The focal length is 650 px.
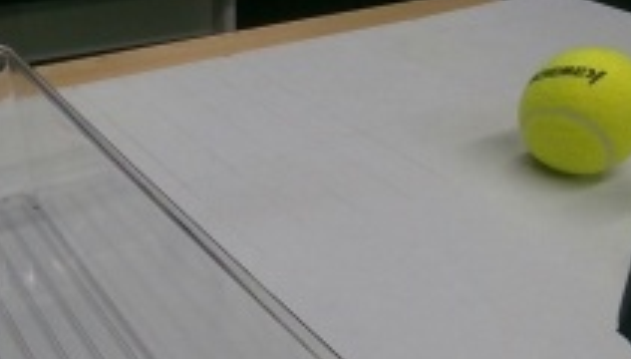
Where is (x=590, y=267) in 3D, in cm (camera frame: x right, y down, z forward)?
(11.9, 3.9, 28.8)

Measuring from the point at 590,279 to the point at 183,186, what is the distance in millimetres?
191

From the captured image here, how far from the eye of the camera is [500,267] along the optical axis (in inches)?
11.11

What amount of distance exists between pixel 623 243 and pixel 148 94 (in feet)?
0.942

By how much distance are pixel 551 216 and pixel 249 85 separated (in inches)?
8.54

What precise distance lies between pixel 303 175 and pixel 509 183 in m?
0.109

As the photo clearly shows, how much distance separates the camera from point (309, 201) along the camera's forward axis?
31.8 centimetres

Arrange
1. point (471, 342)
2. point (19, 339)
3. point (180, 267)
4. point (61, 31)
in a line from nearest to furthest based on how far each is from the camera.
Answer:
1. point (180, 267)
2. point (19, 339)
3. point (471, 342)
4. point (61, 31)

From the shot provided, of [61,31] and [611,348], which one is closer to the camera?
[611,348]

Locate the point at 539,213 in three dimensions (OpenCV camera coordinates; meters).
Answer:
(0.109, 0.018, 0.325)

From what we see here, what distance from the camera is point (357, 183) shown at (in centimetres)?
33.7

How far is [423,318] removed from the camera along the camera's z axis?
24.8 cm

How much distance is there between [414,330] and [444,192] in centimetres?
11.0

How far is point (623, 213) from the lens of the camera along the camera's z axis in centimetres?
33.2

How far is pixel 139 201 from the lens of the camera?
187mm

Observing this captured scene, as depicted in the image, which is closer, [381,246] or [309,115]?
[381,246]

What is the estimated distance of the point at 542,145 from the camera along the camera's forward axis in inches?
13.76

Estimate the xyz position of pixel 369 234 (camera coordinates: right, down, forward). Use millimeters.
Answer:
(24, 26, 297)

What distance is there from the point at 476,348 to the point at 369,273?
2.18 inches

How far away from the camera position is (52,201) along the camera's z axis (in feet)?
0.959

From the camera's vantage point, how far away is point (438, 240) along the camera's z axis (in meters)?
0.297

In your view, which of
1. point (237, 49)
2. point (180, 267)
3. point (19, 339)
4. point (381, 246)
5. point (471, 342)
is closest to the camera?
point (180, 267)
